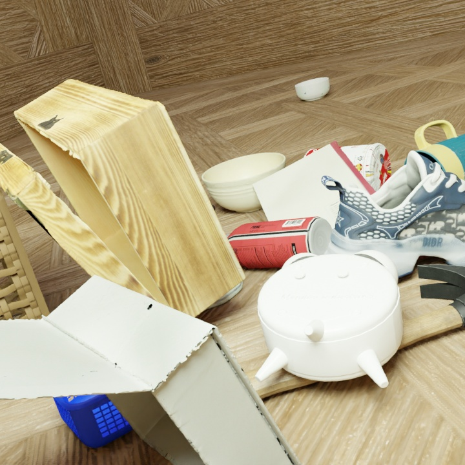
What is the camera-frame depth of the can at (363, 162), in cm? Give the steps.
Edge pixels: (342, 146), (379, 188)
Physical size across the view ≈ 9.0 cm
Size in pixels = √((379 − 342)² + (188 − 146)²) = 56 px
Focal length ≈ 590 px
Depth = focal length × physical size ÷ size in pixels = 590 × 9.0 ÷ 56 = 94.8 cm
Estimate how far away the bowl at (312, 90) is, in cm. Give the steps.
Edge pixels: (295, 93), (330, 84)
Physical size across the view ≈ 10.9 cm
Size in pixels = √((330 − 295)² + (93 − 84)²) = 36 px
Depth = focal length × physical size ÷ size in pixels = 590 × 10.9 ÷ 36 = 178.6 cm
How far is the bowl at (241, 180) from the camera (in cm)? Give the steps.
Edge pixels: (201, 179), (285, 158)
Physical size across the view ≈ 15.4 cm
Size in pixels = √((285 − 201)² + (179 − 158)²) = 87 px
Depth = focal length × physical size ÷ size in pixels = 590 × 15.4 ÷ 87 = 104.4 cm
